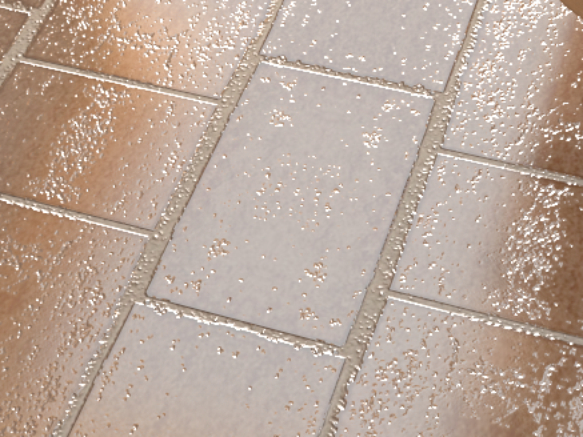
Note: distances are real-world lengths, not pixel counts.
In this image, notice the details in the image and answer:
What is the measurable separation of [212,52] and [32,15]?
1.24 feet

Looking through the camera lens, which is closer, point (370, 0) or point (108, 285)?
point (108, 285)

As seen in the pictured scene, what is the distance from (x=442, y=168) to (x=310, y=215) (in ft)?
0.80

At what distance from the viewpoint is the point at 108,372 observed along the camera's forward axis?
1.86 metres

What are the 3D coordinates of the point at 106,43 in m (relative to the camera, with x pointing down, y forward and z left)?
(-0.33, 2.27, 0.35)

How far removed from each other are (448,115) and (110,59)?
25.6 inches

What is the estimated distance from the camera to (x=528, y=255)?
1903mm

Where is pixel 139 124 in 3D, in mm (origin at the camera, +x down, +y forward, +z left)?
(-170, 2142, 273)

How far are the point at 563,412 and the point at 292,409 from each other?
403 mm

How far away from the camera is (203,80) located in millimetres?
2188

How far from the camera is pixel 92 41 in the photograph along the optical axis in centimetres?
227

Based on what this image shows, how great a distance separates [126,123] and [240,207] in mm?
293

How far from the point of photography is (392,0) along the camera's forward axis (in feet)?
7.42

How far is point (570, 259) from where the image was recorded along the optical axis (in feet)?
6.20

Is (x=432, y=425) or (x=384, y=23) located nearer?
(x=432, y=425)

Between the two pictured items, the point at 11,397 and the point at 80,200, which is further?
the point at 80,200

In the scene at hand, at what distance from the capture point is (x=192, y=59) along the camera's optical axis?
7.28 ft

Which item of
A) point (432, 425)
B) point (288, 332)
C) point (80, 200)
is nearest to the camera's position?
point (432, 425)

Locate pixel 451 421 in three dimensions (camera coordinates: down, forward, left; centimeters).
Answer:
(30, 175, -24)

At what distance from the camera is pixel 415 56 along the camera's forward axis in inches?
85.5

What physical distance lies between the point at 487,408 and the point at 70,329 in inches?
26.3

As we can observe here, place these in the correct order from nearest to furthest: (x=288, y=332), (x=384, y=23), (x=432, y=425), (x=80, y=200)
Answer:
(x=432, y=425), (x=288, y=332), (x=80, y=200), (x=384, y=23)

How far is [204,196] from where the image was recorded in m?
2.03
